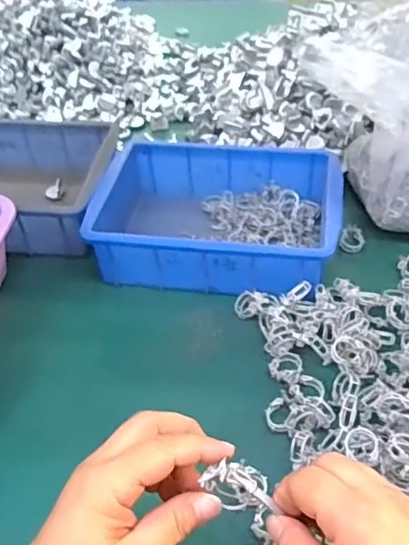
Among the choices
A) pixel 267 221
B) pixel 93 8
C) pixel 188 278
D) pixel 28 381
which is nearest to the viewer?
pixel 28 381

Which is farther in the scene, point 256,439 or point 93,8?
point 93,8

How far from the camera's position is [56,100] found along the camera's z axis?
31.35 inches

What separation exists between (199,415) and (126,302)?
151mm

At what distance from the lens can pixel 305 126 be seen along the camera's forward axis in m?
0.693

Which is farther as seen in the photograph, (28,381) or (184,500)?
(28,381)

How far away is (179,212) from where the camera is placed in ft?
2.168

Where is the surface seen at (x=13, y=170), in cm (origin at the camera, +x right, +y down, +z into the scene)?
(-24.3, -12.8, 72.1)

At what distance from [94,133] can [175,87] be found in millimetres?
236

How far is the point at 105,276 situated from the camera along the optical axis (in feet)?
1.823

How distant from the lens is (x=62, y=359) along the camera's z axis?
0.490 m

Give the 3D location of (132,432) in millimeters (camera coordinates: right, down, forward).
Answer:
(-39, 88, 293)

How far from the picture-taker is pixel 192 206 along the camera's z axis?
659 millimetres

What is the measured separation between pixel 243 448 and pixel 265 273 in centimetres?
16.8

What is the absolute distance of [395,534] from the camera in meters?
0.231

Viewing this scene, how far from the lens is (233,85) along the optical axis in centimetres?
77.1

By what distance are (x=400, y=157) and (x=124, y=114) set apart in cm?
40.7

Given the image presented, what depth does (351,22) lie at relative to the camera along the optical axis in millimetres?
835

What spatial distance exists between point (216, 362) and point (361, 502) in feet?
0.833

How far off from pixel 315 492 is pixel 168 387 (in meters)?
0.230

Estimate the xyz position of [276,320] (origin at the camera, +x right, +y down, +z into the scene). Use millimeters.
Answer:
(66, 44, 487)

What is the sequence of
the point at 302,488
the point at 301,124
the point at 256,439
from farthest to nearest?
the point at 301,124 > the point at 256,439 > the point at 302,488

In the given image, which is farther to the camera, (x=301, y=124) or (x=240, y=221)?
(x=301, y=124)
